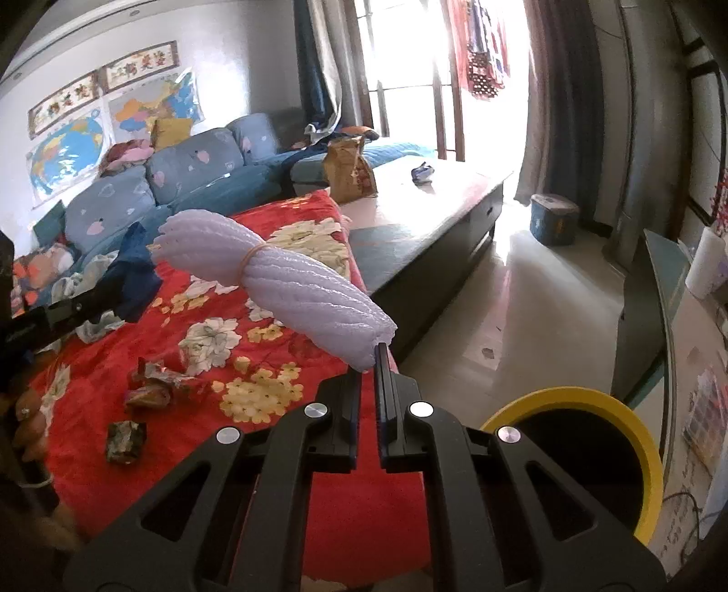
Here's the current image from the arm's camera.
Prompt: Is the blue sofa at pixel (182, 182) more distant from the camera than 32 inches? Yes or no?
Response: Yes

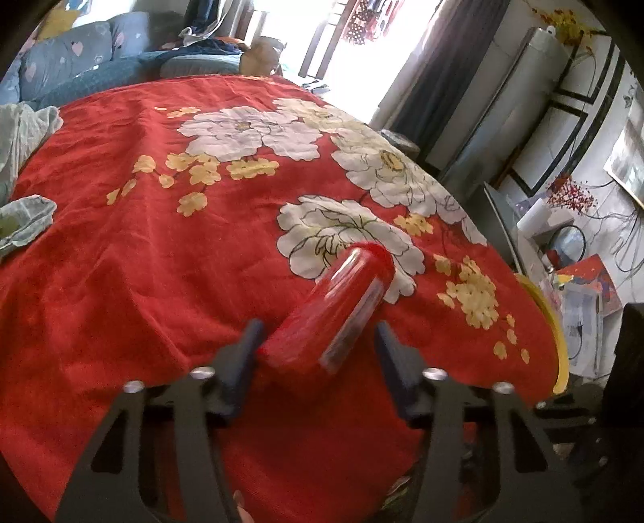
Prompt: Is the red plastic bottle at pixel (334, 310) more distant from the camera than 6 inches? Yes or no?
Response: No

